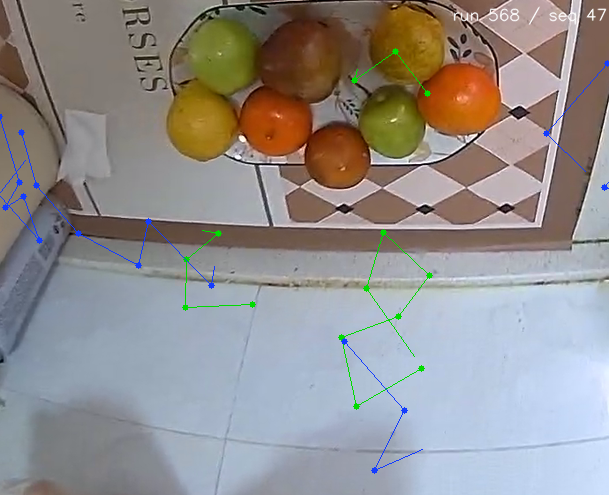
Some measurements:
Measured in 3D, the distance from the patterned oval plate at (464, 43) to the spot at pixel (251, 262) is 34 centimetres.
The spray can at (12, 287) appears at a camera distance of 55 centimetres.
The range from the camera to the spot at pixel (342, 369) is 52 centimetres.
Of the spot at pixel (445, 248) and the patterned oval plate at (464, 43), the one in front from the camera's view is the patterned oval plate at (464, 43).
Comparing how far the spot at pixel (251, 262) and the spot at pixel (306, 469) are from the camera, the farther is the spot at pixel (251, 262).
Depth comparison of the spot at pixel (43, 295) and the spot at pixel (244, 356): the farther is the spot at pixel (43, 295).
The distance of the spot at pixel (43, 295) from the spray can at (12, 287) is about 8 centimetres.
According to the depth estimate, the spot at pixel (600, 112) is 42 centimetres from the camera.
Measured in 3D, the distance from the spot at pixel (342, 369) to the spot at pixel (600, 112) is 34 centimetres.
